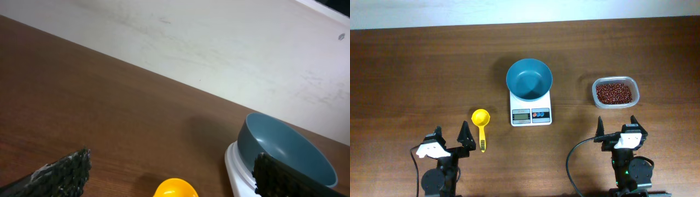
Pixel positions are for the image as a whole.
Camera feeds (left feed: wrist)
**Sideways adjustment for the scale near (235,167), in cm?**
right 11.3 cm

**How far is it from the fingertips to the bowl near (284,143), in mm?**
approximately 390 mm

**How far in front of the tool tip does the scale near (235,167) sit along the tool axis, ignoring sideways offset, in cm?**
approximately 17.0 cm

